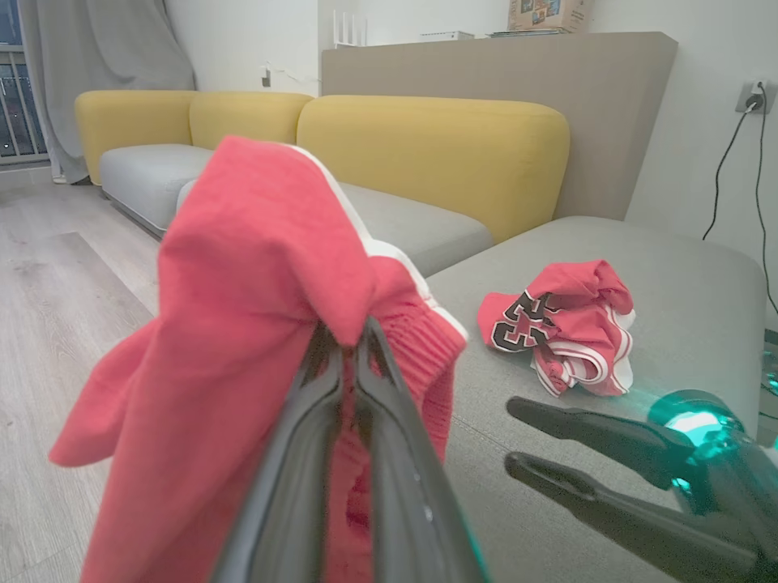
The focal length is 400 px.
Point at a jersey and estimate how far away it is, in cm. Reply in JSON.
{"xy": [559, 323], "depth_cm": 46.2}
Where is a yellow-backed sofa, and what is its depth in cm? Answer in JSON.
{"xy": [427, 146], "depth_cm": 138.8}
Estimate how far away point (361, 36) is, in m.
2.169
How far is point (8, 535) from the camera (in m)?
0.646
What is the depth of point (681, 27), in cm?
114.1
